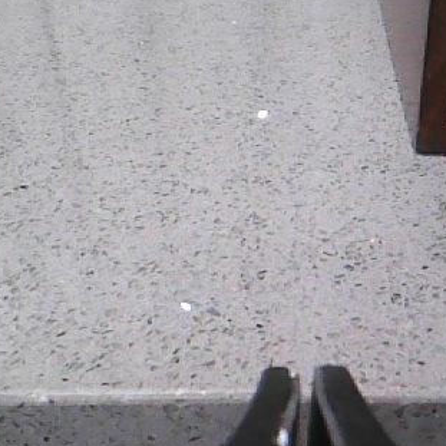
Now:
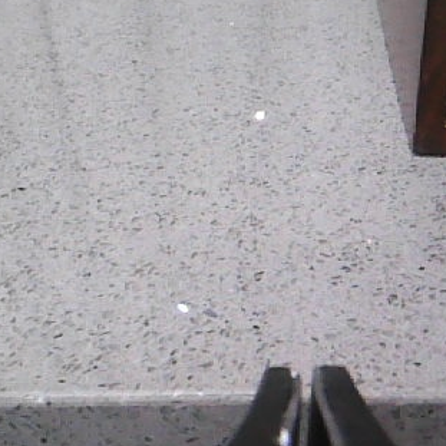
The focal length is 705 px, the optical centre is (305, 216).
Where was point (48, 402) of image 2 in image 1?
[50, 400]
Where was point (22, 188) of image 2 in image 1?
[24, 186]
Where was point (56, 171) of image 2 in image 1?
[59, 169]
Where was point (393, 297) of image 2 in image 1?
[397, 296]
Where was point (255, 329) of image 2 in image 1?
[259, 327]
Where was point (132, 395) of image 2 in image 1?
[135, 393]
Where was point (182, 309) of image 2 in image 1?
[185, 307]
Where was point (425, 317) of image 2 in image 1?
[428, 316]
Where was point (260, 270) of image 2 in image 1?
[263, 268]
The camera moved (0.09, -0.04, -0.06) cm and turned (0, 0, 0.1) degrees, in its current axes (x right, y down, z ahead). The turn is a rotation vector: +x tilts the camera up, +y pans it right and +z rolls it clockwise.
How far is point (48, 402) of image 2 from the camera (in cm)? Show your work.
Match in image 1: (50, 400)
Lens distortion: small
Corrected for the turn = (50, 400) rotated by (0, 0, -0.1) degrees = (50, 400)
Shift in x = 50 - 48 = 2 px, too small to triangulate
Estimated depth ≈ 18.5 cm
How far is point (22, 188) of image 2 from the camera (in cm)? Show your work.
Match in image 1: (24, 186)
Lens distortion: small
Corrected for the turn = (24, 186) rotated by (0, 0, -0.1) degrees = (24, 186)
Shift in x = 24 - 22 = 2 px, too small to triangulate
Estimated depth ≈ 26.9 cm
